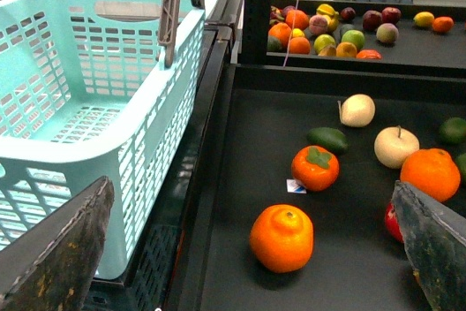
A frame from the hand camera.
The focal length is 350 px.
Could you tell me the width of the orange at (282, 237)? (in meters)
0.09 meters, roughly.
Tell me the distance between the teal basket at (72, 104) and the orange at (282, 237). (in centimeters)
They're about 38 centimeters apart.
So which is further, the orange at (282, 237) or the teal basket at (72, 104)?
My answer is the teal basket.
